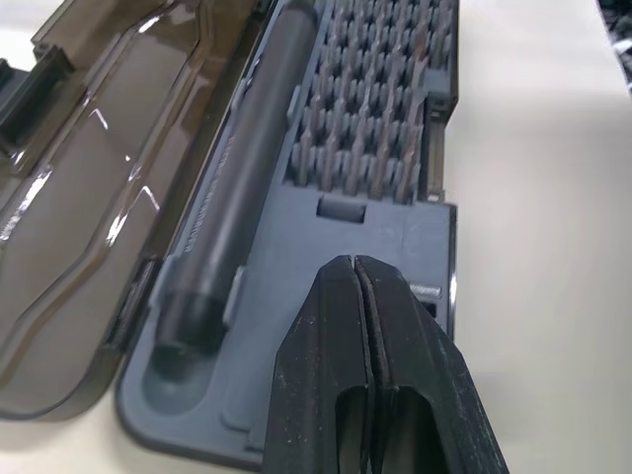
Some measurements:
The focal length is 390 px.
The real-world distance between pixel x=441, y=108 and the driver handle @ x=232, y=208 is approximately 3.6 inches.
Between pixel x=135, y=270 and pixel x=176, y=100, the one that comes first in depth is pixel x=135, y=270.
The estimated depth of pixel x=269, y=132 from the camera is 4.9 inches.
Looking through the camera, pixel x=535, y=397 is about 4.2 inches away.
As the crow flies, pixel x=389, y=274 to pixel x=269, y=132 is 2.6 inches.
